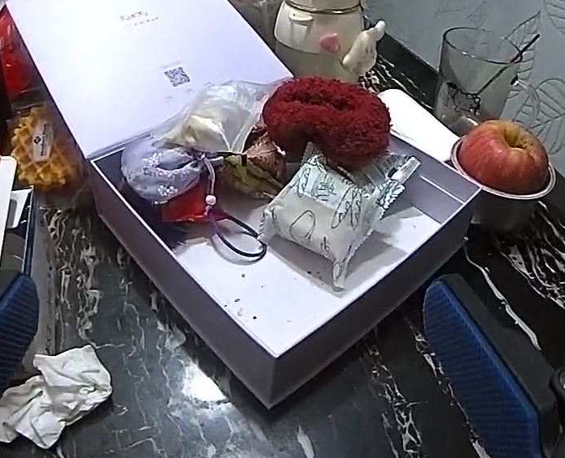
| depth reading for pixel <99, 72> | 16 inches. |
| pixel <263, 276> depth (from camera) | 14 inches. |
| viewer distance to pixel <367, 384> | 12 inches. |
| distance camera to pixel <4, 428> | 10 inches. |
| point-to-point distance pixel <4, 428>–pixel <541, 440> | 11 inches. |
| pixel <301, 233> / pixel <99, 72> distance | 9 inches. |
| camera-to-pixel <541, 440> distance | 3 inches. |
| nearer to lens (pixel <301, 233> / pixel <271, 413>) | Pixel <271, 413>. |
